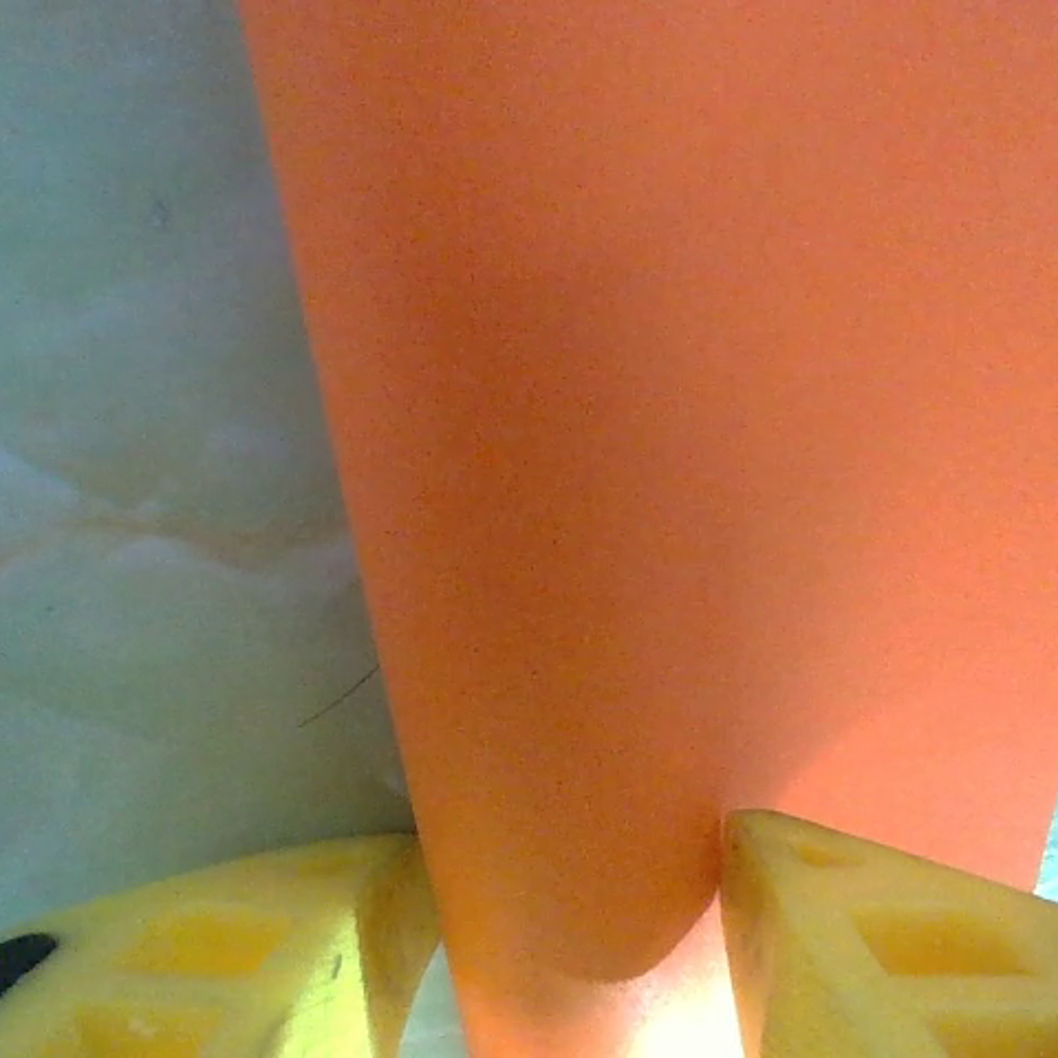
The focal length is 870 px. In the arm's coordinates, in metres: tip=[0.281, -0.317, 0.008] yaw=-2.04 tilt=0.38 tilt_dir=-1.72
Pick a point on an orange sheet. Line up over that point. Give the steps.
Orange sheet: pixel (732, 320)
Spot straight below the gripper: (563, 799)
Gap right in the image ≈ 0.013 m
Gap up in the image ≈ 0.052 m
Image right, in the arm's axes = (cos(yaw), sin(yaw)) = (cos(-2.04), sin(-2.04)) = (-0.452, -0.892)
Image up, in the arm's axes = (-sin(yaw), cos(yaw)) = (0.892, -0.452)
Move = gap right × image right + gap up × image up = 0.013 × (-0.452, -0.892) + 0.052 × (0.892, -0.452) = (0.041, -0.035) m
Target = tip + move = (0.281, -0.317) + (0.041, -0.035) = (0.322, -0.352) m
Distance to move = √(0.041² + (-0.035)²) = 0.054 m
Lined up before moving (within 0.02 m)? 0.054 ≥ 0.02, so no
